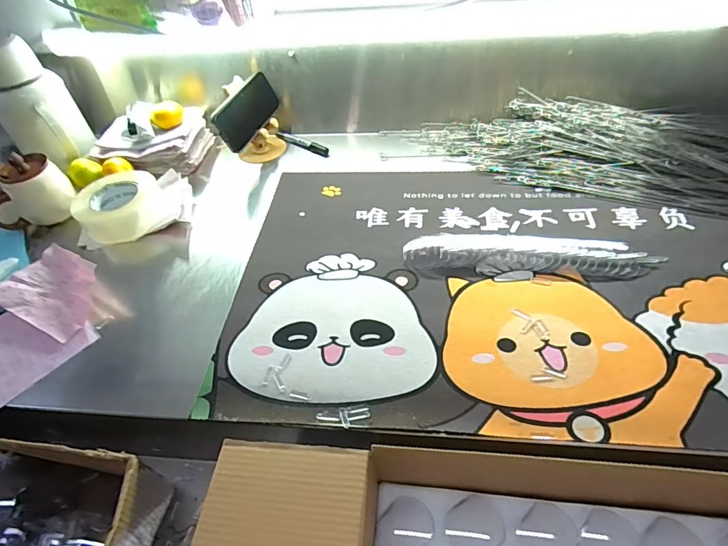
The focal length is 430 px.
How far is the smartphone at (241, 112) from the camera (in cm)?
79.0
